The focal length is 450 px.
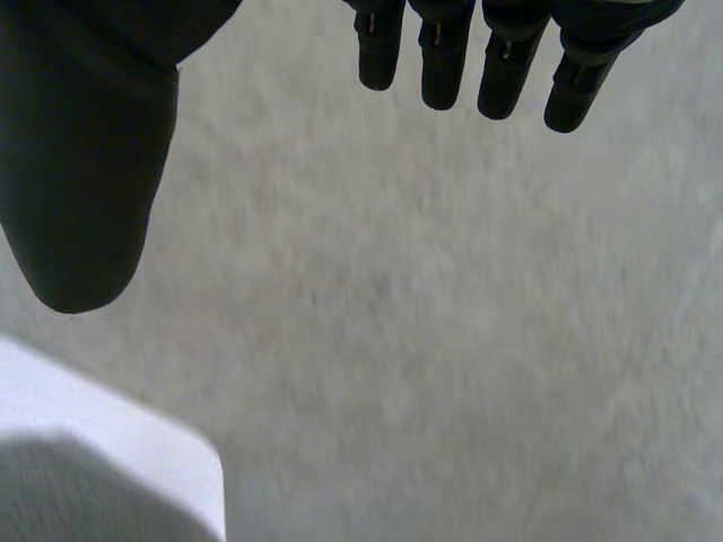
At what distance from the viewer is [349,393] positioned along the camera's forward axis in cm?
58.6

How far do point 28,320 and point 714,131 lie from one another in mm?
988

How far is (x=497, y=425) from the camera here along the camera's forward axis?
66.8 centimetres

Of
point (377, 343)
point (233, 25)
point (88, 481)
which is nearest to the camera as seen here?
point (88, 481)

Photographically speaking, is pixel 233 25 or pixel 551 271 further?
pixel 551 271

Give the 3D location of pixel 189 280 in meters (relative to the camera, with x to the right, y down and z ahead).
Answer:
(-0.190, 0.015, 0.503)

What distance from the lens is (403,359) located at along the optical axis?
0.60m

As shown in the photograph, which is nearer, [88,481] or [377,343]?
[88,481]

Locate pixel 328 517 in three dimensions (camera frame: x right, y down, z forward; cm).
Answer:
(-4.0, 34.3, 60.5)

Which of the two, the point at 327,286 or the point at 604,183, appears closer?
the point at 327,286

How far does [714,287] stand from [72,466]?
95.1cm

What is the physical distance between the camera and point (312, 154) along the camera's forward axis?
52.3 cm

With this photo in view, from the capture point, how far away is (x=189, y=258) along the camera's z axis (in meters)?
0.50

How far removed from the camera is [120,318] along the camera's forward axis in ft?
1.59

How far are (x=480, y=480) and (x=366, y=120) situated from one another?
0.55 m

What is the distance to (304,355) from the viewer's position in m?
0.56

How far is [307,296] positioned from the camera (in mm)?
548

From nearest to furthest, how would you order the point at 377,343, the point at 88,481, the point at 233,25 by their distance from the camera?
the point at 88,481 < the point at 233,25 < the point at 377,343

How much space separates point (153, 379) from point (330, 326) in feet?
0.70

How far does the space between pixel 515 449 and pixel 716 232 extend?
1.650 feet

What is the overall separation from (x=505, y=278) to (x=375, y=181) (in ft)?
0.78

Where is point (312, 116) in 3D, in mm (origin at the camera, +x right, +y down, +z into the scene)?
(-52, -175, 516)

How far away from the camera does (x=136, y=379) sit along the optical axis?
0.50 meters
